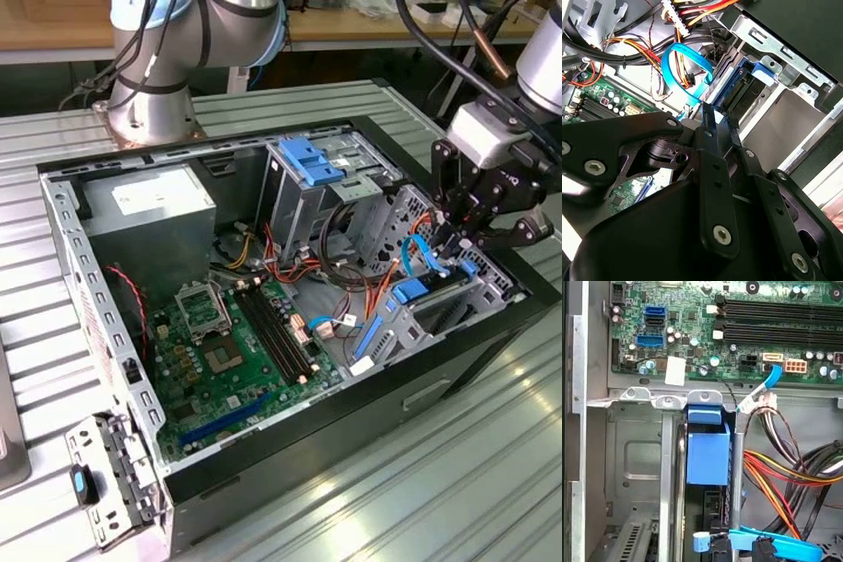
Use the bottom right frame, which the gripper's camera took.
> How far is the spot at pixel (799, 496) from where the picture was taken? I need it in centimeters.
about 28.7 centimeters
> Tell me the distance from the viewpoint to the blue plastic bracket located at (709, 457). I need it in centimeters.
about 18.6 centimeters
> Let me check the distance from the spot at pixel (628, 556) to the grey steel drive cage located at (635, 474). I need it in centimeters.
about 9.1 centimeters
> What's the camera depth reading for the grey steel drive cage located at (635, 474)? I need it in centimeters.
about 34.1 centimeters
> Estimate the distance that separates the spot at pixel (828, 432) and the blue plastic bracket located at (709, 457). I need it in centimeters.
about 19.5 centimeters
